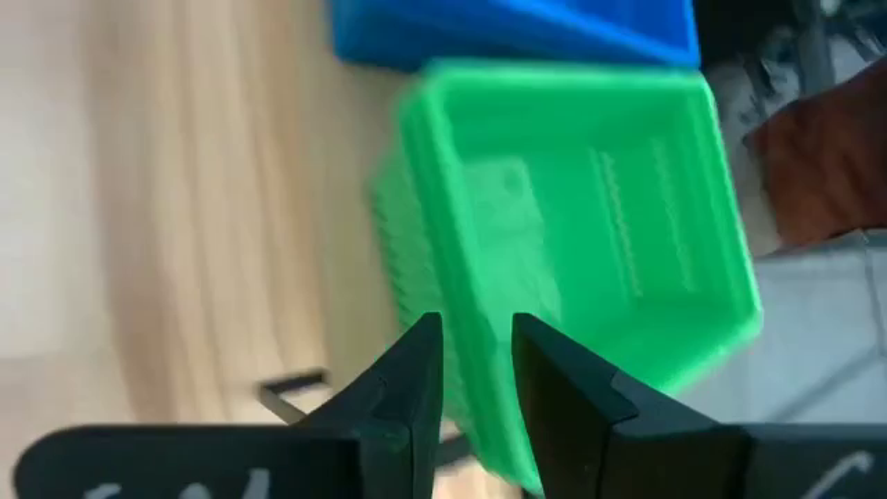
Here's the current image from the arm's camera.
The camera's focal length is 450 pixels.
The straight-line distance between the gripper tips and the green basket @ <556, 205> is 12.1 cm.
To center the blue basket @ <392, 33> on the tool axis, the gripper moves 2.8 cm left and 7.2 cm up.
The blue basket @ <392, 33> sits 15.5 cm from the camera.
